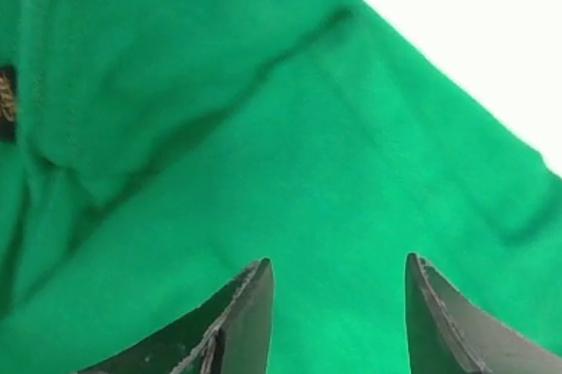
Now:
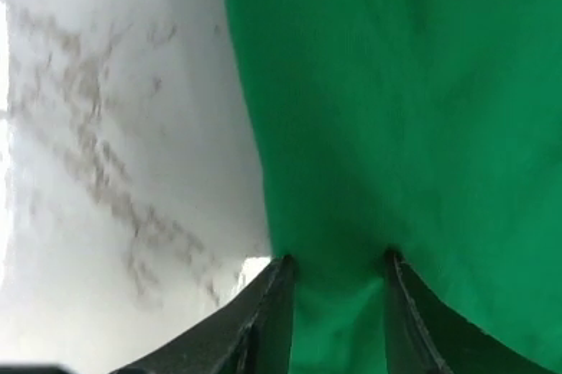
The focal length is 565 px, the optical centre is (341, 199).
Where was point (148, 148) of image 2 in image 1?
out of view
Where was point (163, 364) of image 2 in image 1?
on the gripper
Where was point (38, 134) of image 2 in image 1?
out of view
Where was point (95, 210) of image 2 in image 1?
out of view
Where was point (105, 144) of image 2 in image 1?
out of view
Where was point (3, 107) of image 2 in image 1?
out of view
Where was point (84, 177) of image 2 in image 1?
out of view
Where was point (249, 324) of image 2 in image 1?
on the gripper
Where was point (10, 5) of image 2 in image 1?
out of view
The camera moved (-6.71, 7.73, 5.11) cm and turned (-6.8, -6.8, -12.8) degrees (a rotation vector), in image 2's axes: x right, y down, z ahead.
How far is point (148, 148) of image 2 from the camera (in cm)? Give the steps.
Match in image 1: out of view, so can't triangulate
Depth ~ 13.3 cm
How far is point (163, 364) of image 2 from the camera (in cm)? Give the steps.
Match in image 1: it moves with the camera, so can't triangulate
Depth ~ 7.9 cm
